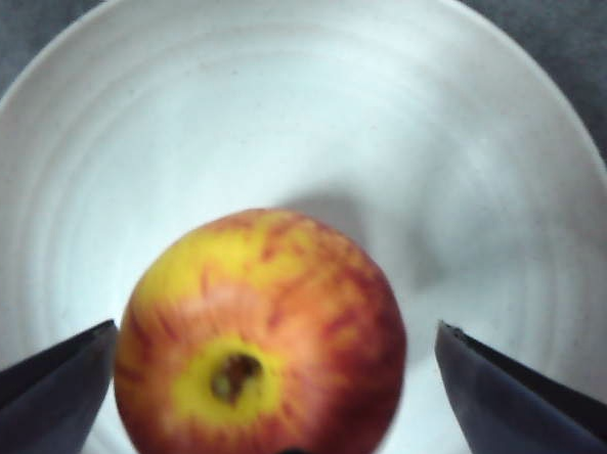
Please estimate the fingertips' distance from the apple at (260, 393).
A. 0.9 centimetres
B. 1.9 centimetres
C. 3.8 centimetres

C.

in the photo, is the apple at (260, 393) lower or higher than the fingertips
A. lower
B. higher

A.

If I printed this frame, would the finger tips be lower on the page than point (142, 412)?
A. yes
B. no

B.

